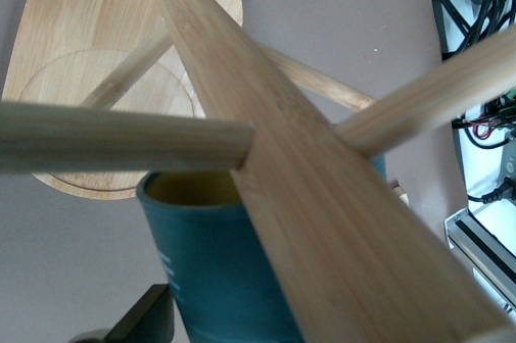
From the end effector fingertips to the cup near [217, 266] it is 77 millimeters.
